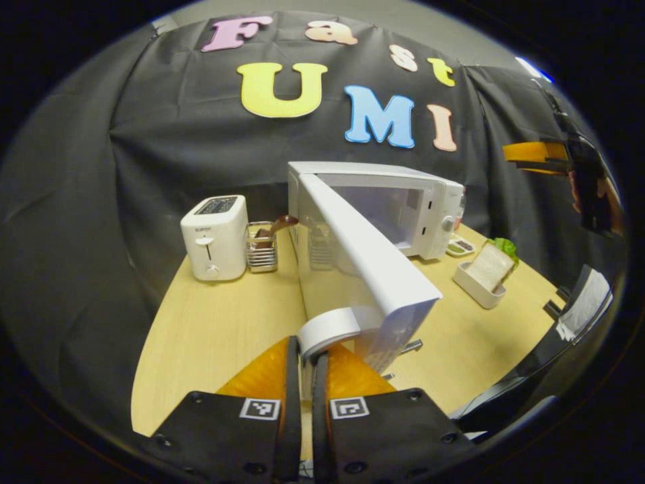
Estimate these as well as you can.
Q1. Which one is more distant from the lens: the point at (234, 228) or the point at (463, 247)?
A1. the point at (463, 247)

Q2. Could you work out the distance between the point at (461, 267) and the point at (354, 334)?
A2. about 0.572 meters

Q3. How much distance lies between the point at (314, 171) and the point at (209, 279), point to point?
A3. about 0.382 meters

